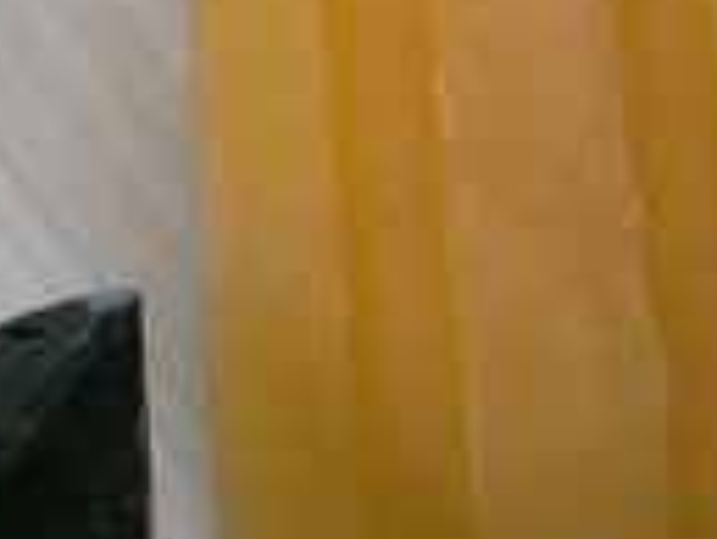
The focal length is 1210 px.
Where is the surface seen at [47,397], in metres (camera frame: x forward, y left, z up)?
(0.081, 0.020, -0.008)

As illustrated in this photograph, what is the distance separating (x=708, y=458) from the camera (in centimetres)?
11.9

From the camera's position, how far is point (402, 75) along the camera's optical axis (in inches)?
4.93

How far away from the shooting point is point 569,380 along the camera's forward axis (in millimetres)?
120

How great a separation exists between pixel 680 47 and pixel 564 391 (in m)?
0.038

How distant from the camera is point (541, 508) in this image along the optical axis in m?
0.119

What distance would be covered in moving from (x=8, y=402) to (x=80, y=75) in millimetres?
90

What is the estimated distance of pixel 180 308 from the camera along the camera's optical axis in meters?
0.155

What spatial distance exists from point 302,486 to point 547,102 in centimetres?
4.6

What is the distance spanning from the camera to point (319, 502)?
0.393 ft

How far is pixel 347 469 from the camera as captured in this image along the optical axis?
0.120 meters

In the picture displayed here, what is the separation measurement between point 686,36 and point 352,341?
0.155ft

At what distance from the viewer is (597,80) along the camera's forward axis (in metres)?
0.123

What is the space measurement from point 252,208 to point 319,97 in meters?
0.013

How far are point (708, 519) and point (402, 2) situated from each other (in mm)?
61

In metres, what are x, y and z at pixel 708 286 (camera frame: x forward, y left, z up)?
(0.121, -0.036, -0.002)

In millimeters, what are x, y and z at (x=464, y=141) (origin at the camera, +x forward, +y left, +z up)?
(123, -11, 13)

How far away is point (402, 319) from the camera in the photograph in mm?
122
